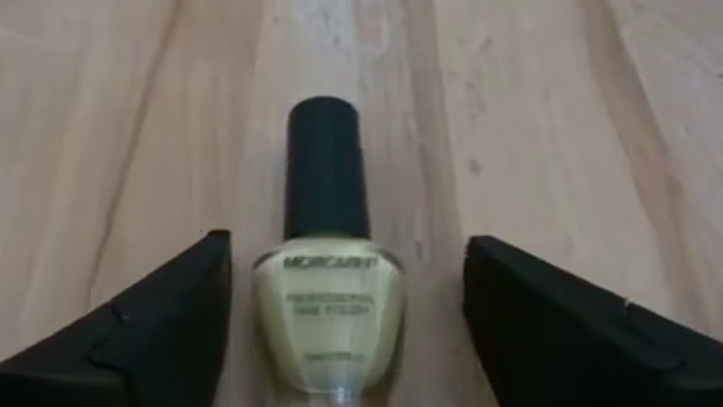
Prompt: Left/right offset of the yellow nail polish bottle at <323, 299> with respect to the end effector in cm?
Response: 0.5 cm left

